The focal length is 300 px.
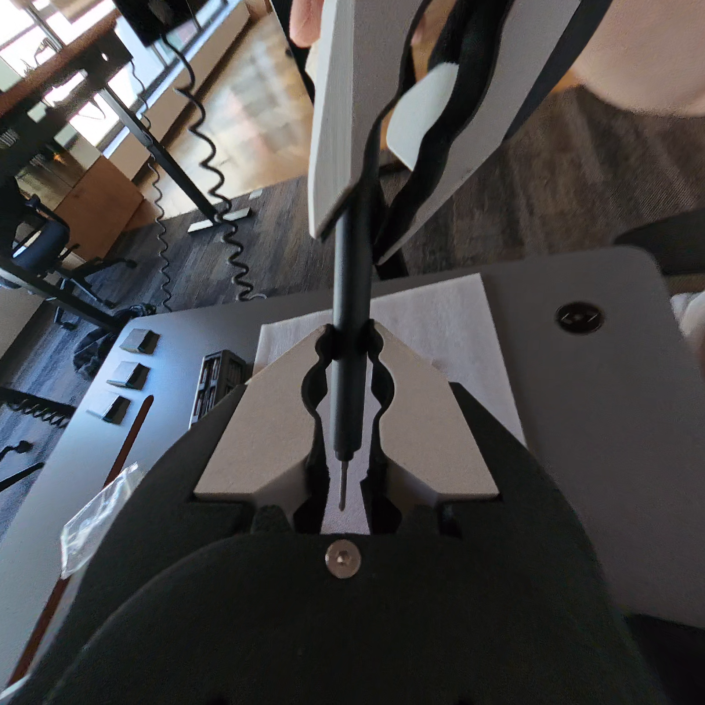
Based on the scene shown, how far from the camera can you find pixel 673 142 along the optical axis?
111.5 cm

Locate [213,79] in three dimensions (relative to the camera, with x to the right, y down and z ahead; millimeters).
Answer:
(-2008, -3944, 4273)

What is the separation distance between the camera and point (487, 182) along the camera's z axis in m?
1.367

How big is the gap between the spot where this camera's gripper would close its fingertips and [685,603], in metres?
0.247

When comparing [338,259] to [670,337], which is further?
[670,337]

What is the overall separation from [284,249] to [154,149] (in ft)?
3.013

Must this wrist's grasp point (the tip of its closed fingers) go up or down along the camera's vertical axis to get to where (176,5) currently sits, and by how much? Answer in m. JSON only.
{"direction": "up", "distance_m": 0.614}

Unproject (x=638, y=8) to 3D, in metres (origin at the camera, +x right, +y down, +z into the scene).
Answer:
(0.172, -0.206, 0.178)

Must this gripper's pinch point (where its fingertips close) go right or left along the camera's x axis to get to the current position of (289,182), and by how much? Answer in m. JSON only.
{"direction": "left", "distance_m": 0.440}

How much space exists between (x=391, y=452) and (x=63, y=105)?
5.536 ft

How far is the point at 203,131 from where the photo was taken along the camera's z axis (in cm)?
331.2

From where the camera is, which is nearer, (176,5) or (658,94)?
(658,94)

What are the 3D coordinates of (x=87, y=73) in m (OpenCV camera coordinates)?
(-1.013, -1.068, 1.131)

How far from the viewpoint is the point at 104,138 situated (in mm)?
3210

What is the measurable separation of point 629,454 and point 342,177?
0.261m

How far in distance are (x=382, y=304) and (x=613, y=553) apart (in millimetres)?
275

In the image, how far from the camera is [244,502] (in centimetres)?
6.3

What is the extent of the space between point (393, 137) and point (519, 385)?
0.212 m

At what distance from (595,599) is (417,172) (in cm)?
13.1

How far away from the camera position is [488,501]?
0.063 metres

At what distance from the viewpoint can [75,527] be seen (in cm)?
34.5

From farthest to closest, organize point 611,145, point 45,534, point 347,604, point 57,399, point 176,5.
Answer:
point 57,399
point 611,145
point 176,5
point 45,534
point 347,604

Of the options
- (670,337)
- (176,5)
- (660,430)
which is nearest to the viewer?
(660,430)

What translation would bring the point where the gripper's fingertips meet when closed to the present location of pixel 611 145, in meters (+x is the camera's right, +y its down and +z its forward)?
(1.063, -0.835, 1.062)

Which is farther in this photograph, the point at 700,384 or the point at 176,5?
the point at 176,5

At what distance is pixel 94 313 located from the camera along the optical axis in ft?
4.460

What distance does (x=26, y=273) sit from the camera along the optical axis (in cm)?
115.8
